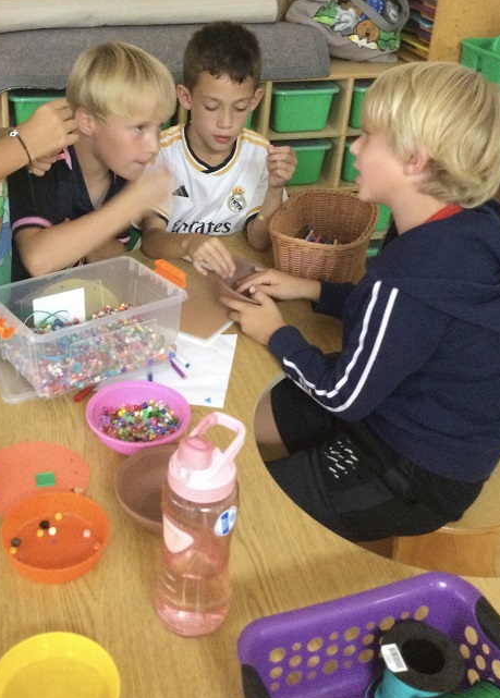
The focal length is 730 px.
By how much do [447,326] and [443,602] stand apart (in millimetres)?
474

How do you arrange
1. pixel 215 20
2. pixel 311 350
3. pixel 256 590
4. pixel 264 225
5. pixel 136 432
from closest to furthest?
pixel 256 590 < pixel 136 432 < pixel 311 350 < pixel 264 225 < pixel 215 20

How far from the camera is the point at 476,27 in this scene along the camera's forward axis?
9.71 ft

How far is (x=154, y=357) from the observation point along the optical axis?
124cm

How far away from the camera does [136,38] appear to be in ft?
8.49

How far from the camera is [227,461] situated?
2.33 ft

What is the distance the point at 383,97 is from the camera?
1179mm

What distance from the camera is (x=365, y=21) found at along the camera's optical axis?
2957 millimetres

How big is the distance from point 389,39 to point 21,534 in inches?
108

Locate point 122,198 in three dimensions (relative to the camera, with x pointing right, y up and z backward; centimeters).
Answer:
(-25, 29, -141)

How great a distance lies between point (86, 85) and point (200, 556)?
104 centimetres

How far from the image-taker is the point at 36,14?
2491mm

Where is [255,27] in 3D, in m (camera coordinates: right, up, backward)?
(0.02, 1.22, -2.78)

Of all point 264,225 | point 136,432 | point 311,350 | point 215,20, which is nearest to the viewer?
point 136,432

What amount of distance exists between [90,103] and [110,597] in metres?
1.01

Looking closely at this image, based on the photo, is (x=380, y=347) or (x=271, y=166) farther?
(x=271, y=166)

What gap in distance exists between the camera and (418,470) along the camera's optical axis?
1.26m

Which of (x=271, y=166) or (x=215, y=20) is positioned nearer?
(x=271, y=166)

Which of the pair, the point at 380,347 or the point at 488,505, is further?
the point at 488,505

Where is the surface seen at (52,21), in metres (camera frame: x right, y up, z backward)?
(-0.68, 1.13, -2.52)

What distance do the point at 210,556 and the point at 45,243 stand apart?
798 mm

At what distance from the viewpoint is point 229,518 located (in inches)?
29.2

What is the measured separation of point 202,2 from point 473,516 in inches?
84.7
